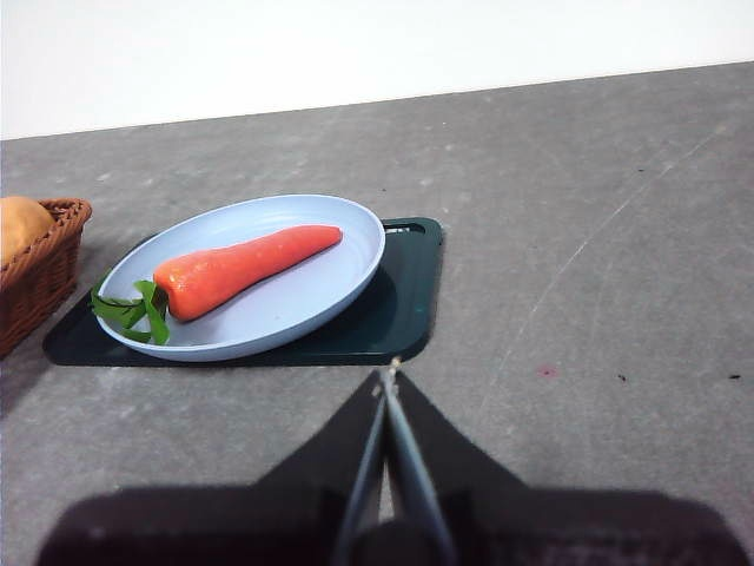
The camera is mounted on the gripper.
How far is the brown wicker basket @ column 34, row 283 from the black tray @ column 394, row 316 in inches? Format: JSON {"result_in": 10.0}
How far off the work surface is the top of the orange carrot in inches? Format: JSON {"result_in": 1.9}
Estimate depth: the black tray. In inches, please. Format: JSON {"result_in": 13.2}
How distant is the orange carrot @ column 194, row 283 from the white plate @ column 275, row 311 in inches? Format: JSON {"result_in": 2.1}
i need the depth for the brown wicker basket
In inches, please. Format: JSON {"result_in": 14.7}
